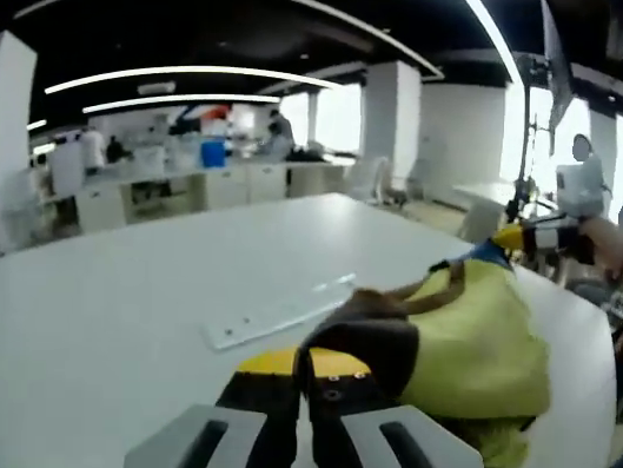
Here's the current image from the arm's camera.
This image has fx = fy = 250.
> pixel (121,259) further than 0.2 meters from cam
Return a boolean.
True
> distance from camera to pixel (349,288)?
42.6 centimeters
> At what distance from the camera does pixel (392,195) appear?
332.2 centimeters
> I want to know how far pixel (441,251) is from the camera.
59.6 centimeters
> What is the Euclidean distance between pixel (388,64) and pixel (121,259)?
468.2 centimeters
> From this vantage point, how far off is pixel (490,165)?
353.1 centimeters
